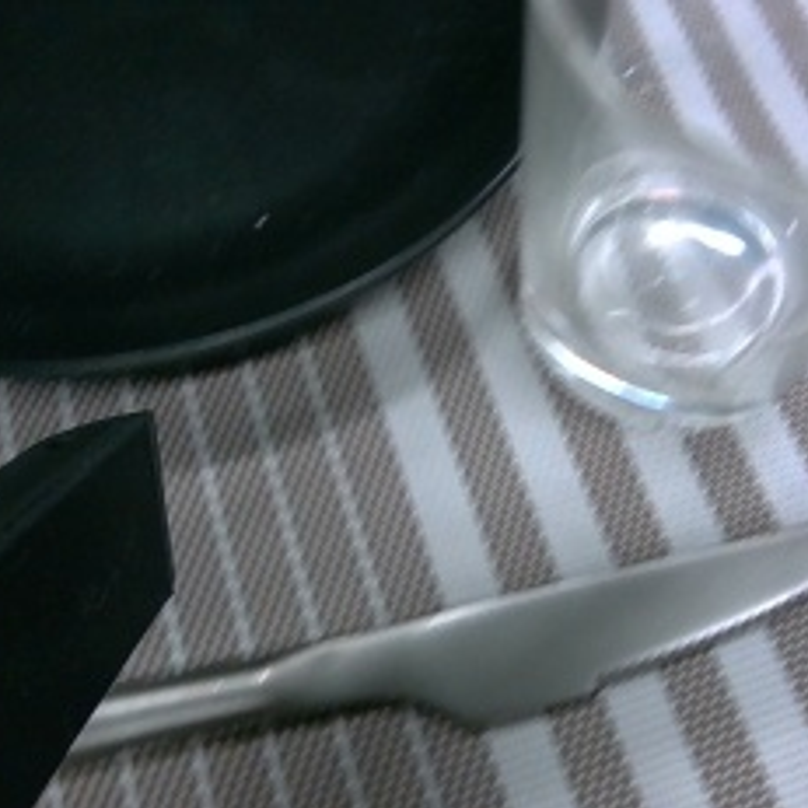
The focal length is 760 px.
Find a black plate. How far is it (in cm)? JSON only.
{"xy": [54, 187], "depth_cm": 16.9}
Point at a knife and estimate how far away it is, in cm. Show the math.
Position in the image: (512, 655)
Opposite edges: (484, 604), (512, 719)
Span in the image = √((512 - 484)² + (719 - 604)²) = 118 px
Real span ≈ 2.1 cm
Depth = focal length · real span / span in the image = 760 · 2.1 / 118 = 13.5 cm
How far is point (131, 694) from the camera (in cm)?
13.4
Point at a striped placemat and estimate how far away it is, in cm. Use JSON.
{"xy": [400, 484], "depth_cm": 15.4}
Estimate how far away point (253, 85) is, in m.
0.180
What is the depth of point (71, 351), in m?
0.137
